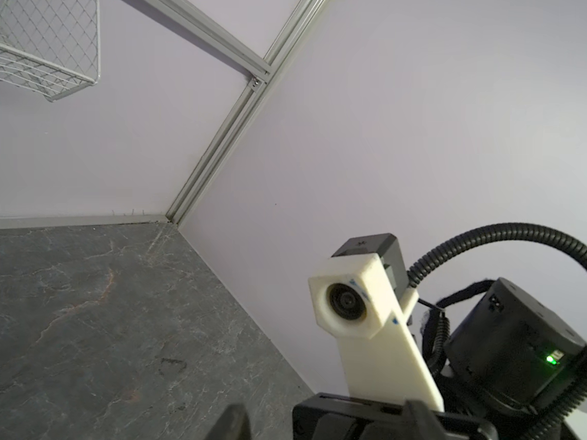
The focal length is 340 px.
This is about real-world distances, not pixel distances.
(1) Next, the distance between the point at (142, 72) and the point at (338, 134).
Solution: 369 millimetres.
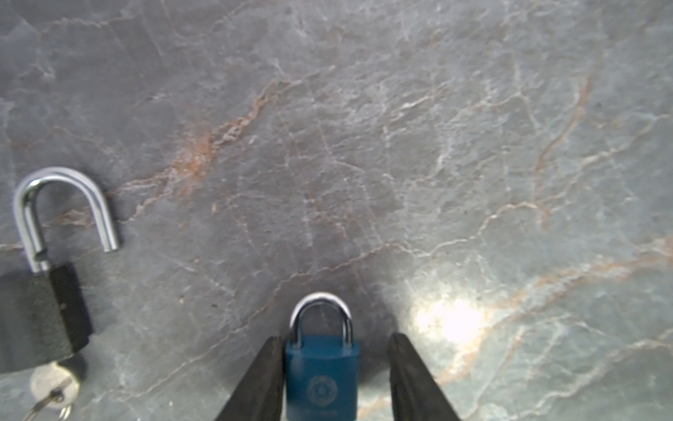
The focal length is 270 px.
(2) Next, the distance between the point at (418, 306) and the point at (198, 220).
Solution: 81 millimetres.
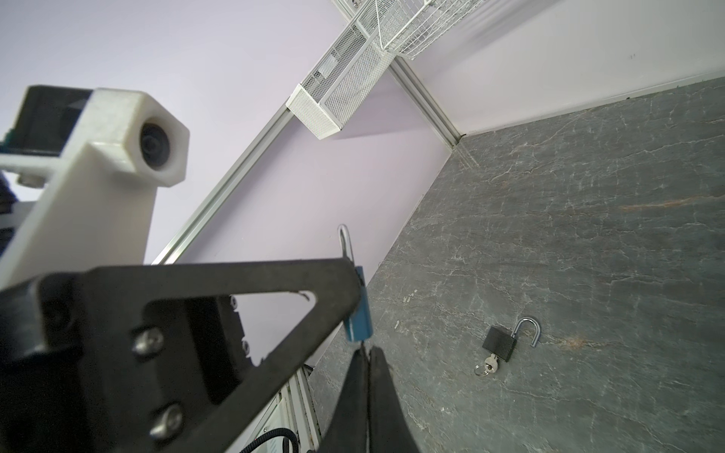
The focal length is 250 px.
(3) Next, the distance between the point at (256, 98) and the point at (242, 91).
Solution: 30 millimetres.
